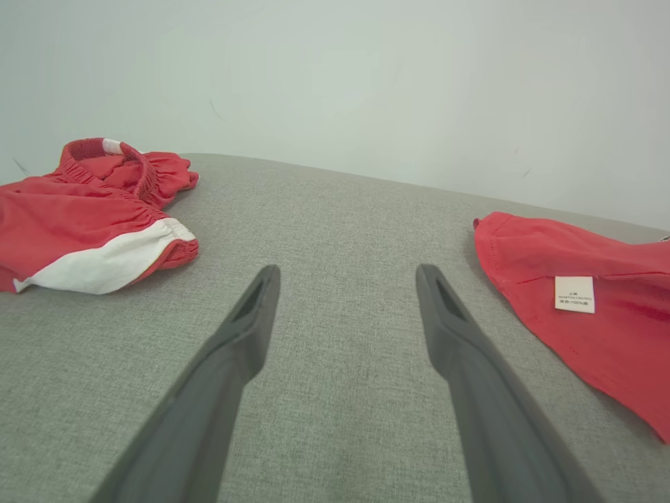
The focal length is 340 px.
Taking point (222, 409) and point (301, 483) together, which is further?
point (301, 483)

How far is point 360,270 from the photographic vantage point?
0.876 feet

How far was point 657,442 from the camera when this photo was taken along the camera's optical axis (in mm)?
175

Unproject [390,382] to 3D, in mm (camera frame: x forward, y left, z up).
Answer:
(193, -33, -77)

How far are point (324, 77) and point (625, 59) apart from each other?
0.476m

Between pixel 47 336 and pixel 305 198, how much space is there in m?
0.247

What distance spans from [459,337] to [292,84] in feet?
1.970

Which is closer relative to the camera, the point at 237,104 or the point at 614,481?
the point at 614,481

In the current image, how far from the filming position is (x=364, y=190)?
40.8cm

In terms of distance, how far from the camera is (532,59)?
0.516 meters

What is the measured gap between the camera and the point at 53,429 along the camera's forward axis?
6.31 inches

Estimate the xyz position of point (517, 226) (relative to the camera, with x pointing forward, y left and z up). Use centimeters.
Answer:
(29.1, -16.2, 2.2)

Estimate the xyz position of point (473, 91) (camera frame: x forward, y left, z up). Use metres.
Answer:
(0.550, -0.229, 0.264)

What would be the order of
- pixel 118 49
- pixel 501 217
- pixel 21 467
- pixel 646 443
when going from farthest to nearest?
1. pixel 118 49
2. pixel 501 217
3. pixel 646 443
4. pixel 21 467

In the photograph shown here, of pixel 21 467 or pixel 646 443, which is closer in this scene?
pixel 21 467

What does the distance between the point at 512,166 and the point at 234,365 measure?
2.135 feet

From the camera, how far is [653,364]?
0.202m

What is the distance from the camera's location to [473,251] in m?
0.304

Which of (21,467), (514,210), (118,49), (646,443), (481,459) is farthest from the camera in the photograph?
(118,49)

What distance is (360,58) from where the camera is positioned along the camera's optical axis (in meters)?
0.549

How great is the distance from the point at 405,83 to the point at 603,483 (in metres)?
0.566

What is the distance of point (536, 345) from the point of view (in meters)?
0.220

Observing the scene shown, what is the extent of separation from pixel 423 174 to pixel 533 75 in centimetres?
22.8
